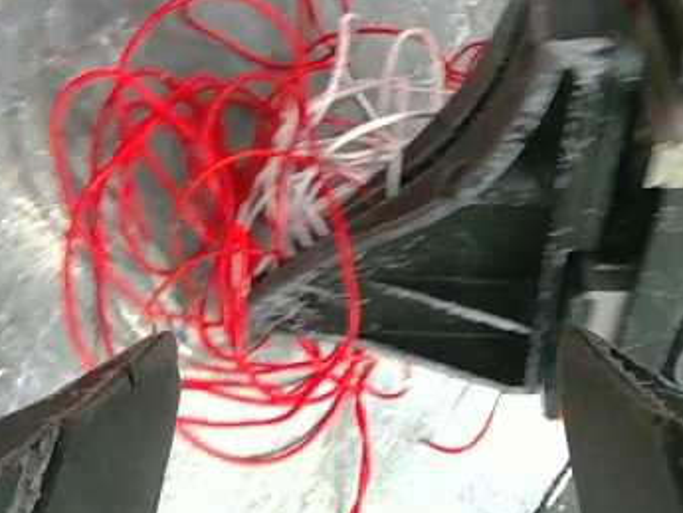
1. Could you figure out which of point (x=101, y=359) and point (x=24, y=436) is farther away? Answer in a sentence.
Measured from the camera, the farther of point (x=101, y=359) and point (x=24, y=436) is point (x=101, y=359).
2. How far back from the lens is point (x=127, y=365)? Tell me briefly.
The z-distance from the camera to point (x=127, y=365) is 5.0 in.
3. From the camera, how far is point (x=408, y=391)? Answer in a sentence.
The distance between the camera and point (x=408, y=391) comes out to 11.2 in.
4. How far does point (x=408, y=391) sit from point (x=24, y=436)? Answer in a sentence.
The vector from point (x=24, y=436) to point (x=408, y=391) has a length of 7.9 in.
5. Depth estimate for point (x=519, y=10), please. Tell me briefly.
From the lens, point (x=519, y=10) is about 6.3 in away.
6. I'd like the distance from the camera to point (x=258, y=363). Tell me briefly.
The camera is separated from point (x=258, y=363) by 9.4 in.
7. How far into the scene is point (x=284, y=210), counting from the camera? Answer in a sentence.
The estimated depth of point (x=284, y=210) from the camera is 8.3 in.
